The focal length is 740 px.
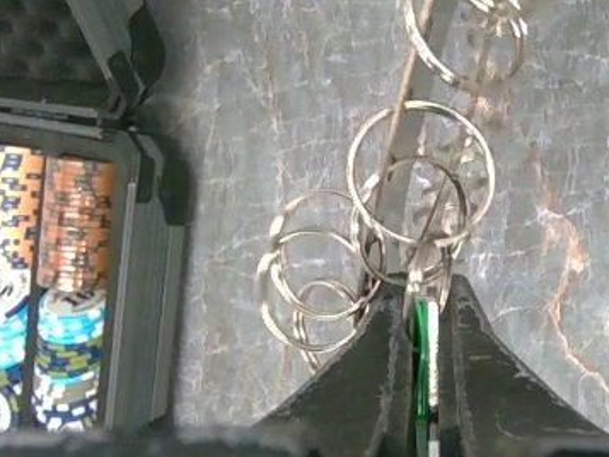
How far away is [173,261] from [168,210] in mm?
31

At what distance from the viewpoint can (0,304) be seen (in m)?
0.448

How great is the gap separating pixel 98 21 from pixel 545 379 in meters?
0.271

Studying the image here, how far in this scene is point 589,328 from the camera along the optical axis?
331mm

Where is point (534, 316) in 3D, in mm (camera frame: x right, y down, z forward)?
(111, 43, 345)

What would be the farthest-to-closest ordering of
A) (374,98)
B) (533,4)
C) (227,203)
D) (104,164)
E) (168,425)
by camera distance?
(168,425)
(227,203)
(104,164)
(374,98)
(533,4)

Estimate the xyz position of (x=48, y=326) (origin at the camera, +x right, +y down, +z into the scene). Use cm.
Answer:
(-13.1, 5.1, 41.8)

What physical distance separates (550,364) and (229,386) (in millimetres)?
191

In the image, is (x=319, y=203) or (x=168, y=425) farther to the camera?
(x=168, y=425)

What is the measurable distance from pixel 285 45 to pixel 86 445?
386mm

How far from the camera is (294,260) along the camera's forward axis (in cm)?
41.5

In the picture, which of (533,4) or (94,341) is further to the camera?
(94,341)

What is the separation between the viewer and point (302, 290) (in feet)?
1.346

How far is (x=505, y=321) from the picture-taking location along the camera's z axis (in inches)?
13.89

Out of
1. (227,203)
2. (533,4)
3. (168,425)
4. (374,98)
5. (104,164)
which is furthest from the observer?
(168,425)

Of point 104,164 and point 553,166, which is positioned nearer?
point 553,166

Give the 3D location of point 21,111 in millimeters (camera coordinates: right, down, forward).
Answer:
(-154, -66, 440)

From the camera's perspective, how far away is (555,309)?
339 mm

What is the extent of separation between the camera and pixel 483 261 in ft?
1.168

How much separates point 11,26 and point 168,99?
89 mm

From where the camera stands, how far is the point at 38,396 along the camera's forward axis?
425mm

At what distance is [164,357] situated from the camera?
1.461 ft

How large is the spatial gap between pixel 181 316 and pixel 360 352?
371 millimetres
